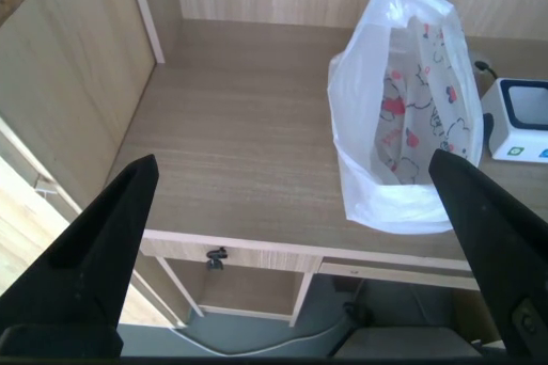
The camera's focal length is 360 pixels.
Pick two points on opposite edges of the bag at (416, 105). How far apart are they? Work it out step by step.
Actual size ≈ 16.6 cm
Edges: (332, 116), (479, 98)
Apparent size = √((479 − 332)² + (116 − 98)²) = 148 px
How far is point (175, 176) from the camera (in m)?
0.49
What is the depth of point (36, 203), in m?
0.39
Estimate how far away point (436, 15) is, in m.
0.51
